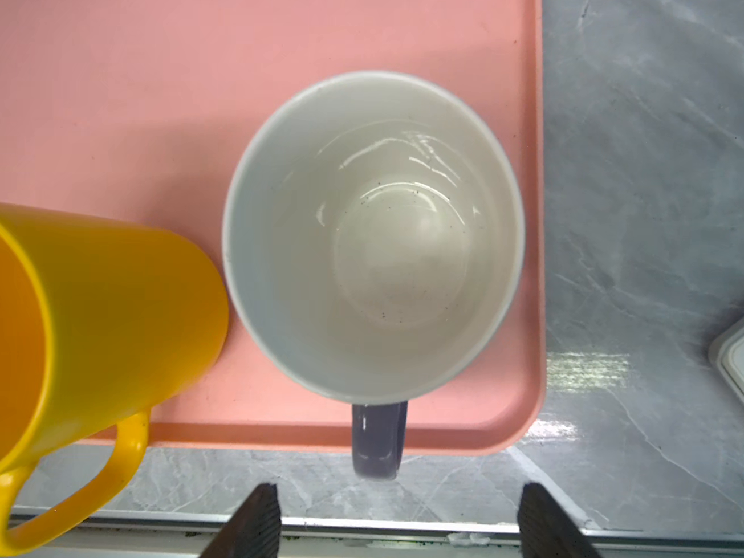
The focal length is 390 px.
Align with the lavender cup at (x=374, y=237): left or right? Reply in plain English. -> Looks like left.
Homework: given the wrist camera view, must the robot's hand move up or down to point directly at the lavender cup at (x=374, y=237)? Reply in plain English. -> Nudge it up.
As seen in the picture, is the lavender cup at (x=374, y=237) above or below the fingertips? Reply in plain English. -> The lavender cup at (x=374, y=237) appears above the fingertips in the picture.
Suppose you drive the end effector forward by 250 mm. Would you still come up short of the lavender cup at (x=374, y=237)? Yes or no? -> No
